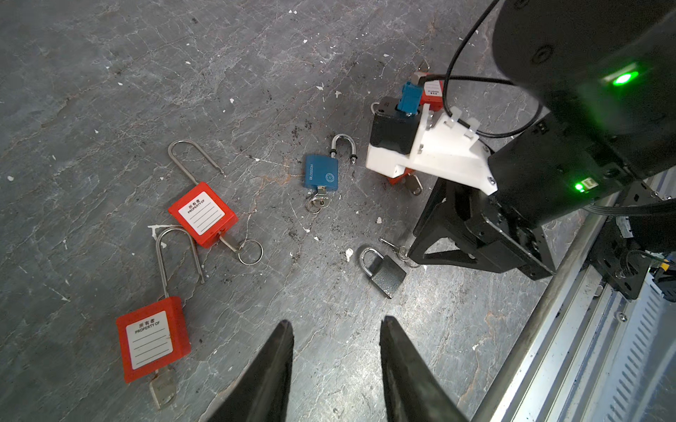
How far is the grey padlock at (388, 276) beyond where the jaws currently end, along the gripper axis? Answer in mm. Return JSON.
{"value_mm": 123}

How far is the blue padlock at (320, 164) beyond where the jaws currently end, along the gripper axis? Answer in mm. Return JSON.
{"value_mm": 192}

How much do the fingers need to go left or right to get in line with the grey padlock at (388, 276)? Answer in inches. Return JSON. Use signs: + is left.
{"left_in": -2.2}

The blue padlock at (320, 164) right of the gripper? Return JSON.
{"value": false}

